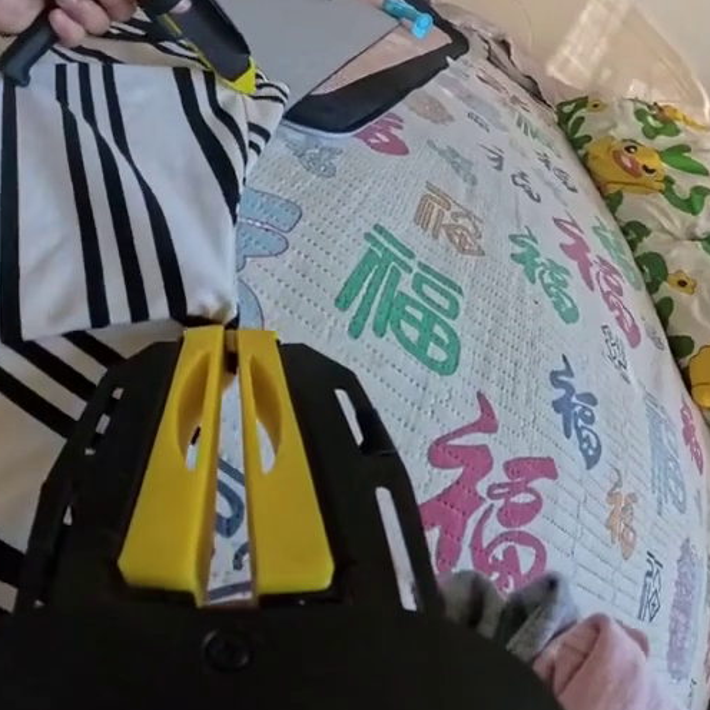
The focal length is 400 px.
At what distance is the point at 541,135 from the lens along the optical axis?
893 millimetres

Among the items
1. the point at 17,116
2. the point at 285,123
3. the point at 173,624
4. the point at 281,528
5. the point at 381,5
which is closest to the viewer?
the point at 173,624

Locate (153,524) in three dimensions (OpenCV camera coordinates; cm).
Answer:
(-3.3, 3.0, 6.0)

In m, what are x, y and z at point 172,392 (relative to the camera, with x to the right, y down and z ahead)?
(-0.041, 0.009, 0.086)

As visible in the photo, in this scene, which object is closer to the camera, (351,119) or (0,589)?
(0,589)

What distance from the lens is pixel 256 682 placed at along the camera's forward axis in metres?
0.04

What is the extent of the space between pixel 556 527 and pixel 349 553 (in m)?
0.25

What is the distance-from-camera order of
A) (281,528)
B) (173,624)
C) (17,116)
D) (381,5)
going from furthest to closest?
(381,5) → (17,116) → (281,528) → (173,624)

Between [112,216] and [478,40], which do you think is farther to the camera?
[478,40]

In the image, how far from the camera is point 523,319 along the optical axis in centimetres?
33.9

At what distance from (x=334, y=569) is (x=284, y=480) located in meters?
0.02

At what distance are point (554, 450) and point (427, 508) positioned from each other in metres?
0.14

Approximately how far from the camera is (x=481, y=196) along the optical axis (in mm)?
430

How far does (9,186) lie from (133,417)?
172 millimetres

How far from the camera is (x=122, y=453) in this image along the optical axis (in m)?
0.07

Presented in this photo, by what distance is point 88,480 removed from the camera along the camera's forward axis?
62mm

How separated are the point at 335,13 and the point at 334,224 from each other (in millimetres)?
666

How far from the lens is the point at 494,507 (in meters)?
0.23

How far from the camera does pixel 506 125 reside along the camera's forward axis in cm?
73.7

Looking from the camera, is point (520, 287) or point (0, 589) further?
point (520, 287)

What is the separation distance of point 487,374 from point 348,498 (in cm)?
22.7

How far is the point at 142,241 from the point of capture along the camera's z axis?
171mm

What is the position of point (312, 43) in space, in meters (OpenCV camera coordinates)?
(-0.029, -0.417, 0.454)
